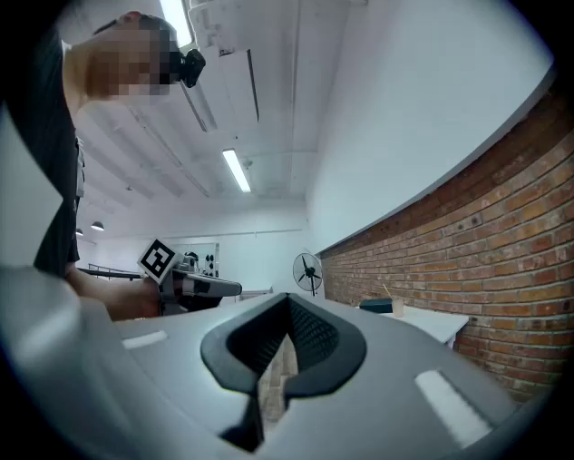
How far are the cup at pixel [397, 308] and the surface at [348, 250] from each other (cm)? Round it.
114
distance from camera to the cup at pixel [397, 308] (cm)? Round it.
64
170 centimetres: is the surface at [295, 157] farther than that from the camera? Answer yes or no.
Yes
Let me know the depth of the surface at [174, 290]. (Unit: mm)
186
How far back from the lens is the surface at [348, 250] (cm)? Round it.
175
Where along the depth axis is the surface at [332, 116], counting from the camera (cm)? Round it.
136
